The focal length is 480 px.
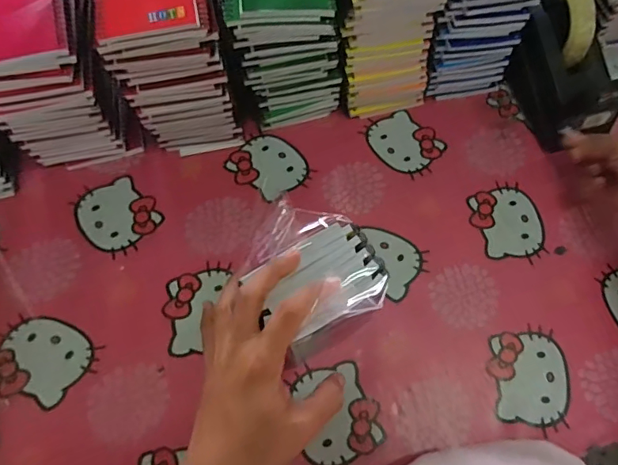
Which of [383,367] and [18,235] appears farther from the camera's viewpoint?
[18,235]

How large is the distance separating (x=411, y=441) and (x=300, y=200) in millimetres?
251

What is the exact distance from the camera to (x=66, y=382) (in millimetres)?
455

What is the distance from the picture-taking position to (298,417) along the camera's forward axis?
0.304 meters

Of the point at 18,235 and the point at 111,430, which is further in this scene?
the point at 18,235

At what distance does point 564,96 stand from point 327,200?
10.75 inches

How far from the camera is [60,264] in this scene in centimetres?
49.5

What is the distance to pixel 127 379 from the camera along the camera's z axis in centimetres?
45.6

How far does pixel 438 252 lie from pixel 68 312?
1.183 ft

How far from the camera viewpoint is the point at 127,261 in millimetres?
496

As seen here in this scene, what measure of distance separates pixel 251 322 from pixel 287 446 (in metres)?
0.076

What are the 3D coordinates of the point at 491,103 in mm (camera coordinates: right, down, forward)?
(223, -157, 551)

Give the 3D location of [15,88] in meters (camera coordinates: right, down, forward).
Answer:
(-0.246, -0.124, 0.418)

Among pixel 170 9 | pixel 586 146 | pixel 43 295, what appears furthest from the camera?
pixel 43 295

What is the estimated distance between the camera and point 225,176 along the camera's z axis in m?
0.528

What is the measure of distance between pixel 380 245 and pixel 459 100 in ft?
0.689

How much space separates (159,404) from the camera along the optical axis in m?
0.446

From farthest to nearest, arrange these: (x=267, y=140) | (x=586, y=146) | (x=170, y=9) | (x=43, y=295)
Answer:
1. (x=267, y=140)
2. (x=43, y=295)
3. (x=586, y=146)
4. (x=170, y=9)

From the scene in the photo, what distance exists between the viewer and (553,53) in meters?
0.476

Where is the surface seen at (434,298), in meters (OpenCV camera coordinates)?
(0.124, 0.063, 0.468)

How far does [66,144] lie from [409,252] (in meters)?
0.369

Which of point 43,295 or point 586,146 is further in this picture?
point 43,295

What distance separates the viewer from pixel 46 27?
39.9cm
